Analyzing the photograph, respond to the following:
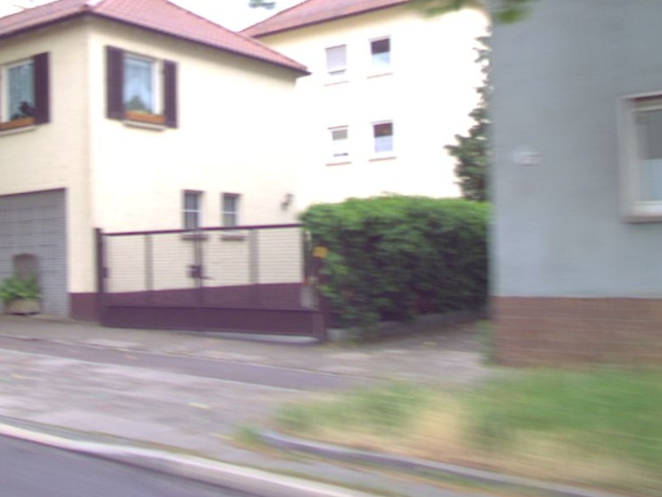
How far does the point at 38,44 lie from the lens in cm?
1666

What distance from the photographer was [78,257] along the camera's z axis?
1611 centimetres

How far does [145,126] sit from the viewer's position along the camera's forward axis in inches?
671

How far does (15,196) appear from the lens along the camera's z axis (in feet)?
56.2

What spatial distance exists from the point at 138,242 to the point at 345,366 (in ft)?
22.2

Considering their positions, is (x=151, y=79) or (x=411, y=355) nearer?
(x=411, y=355)

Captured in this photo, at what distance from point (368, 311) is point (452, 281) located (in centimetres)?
269

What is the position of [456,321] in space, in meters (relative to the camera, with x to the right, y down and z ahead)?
(2.25, 1.29, 17.13)

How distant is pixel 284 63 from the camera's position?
69.6 feet

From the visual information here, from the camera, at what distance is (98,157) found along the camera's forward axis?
16025 millimetres

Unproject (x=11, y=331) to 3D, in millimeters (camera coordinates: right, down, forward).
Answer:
(-5551, 1418, 14967)

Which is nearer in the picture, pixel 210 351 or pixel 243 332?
pixel 210 351

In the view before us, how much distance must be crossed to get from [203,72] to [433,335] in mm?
7504

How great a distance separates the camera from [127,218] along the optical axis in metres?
16.7

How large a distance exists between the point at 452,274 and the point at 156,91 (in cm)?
671

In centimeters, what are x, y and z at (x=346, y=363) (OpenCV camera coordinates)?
(17, 143, 1172)

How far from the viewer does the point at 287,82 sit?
2159cm

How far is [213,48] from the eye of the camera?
61.6 feet

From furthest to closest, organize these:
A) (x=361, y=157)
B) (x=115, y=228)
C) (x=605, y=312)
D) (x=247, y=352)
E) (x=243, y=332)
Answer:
1. (x=361, y=157)
2. (x=115, y=228)
3. (x=243, y=332)
4. (x=247, y=352)
5. (x=605, y=312)

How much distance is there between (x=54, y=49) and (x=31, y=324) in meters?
5.11

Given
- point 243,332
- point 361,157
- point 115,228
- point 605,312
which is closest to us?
point 605,312

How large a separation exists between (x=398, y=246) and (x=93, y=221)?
5569 millimetres

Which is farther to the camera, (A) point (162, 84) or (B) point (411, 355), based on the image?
(A) point (162, 84)
